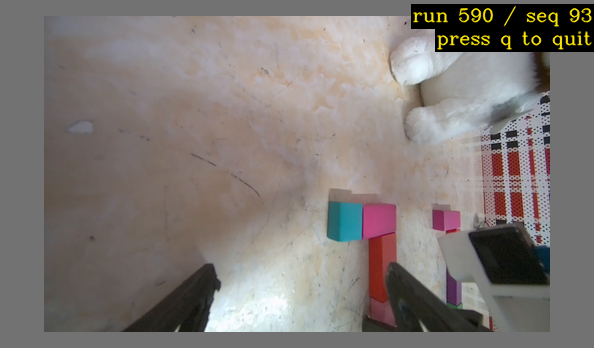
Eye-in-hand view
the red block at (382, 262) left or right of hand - right
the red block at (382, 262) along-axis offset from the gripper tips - 57 mm
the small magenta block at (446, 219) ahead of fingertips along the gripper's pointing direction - 160 mm
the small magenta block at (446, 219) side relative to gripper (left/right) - right
